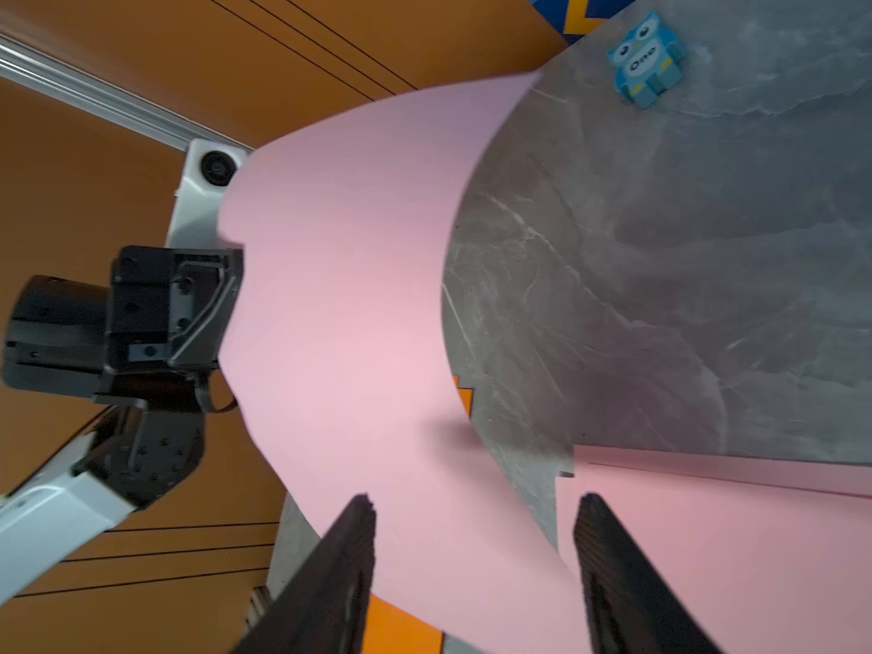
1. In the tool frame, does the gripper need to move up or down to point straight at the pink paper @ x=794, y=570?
down
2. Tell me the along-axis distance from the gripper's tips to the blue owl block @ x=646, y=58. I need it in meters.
0.314
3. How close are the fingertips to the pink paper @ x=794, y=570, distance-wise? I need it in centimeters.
20.3
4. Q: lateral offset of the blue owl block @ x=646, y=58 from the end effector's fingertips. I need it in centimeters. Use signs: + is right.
13.7
